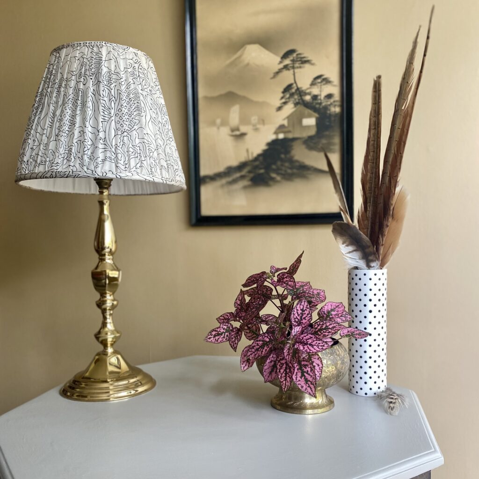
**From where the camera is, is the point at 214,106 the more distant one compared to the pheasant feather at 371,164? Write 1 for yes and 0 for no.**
1

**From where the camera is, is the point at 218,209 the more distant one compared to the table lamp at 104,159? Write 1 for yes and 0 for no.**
1

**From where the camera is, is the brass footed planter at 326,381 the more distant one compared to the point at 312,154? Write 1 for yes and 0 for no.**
0

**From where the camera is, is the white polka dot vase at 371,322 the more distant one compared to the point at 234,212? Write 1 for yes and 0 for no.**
0

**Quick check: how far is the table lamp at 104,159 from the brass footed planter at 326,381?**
Just about 44.3 cm.

